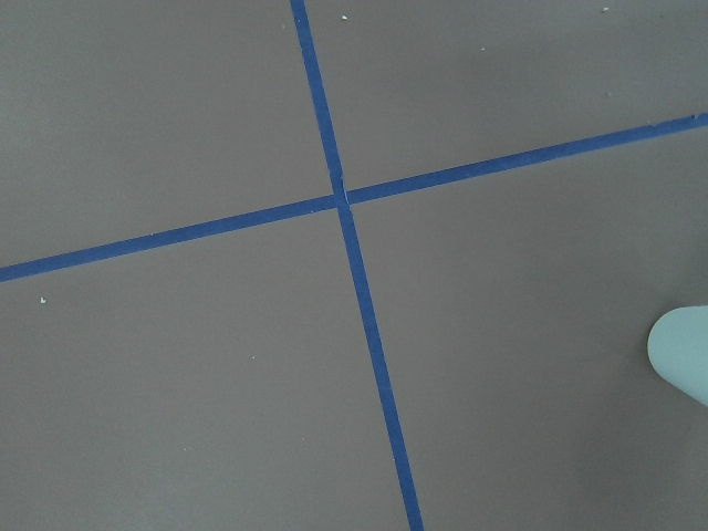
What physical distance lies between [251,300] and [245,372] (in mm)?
53

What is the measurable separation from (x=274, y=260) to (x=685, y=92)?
1.079ft

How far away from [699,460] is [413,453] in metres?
0.217

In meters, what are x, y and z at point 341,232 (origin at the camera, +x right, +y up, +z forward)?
(-0.009, 0.026, 0.378)

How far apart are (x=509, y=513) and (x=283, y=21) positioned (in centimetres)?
40.0

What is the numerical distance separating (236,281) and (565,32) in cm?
30.4

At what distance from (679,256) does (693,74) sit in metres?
0.135

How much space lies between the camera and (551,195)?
1.245ft

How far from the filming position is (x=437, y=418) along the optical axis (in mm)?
381

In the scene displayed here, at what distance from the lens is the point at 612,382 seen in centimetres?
38.2

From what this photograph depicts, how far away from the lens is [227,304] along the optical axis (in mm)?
378

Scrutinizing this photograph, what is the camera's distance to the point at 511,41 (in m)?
0.377

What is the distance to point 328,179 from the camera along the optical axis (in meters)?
0.377

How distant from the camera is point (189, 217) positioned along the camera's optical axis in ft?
1.235

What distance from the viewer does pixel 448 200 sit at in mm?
379

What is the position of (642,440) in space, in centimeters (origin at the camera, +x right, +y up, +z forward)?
(21.6, -13.0, 38.4)

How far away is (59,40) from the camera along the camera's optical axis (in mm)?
373

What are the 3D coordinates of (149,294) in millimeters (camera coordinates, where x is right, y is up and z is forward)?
(-150, -20, 377)
